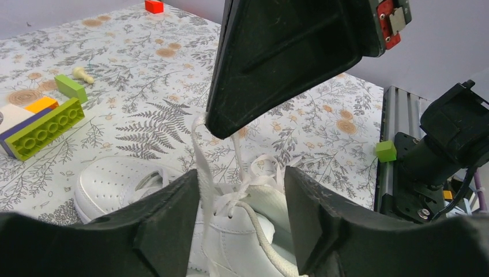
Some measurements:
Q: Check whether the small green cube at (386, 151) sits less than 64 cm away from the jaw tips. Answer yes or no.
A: Yes.
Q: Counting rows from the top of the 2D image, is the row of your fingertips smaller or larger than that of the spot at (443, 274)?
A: Smaller.
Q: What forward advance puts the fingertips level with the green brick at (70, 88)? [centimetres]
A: 21.3 cm.
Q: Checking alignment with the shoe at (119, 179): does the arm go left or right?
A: Left.
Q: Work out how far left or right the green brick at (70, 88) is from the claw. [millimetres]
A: 258 mm to the left.
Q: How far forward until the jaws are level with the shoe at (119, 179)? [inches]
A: 1.6 in.
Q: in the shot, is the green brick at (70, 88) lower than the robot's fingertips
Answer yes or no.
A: No.
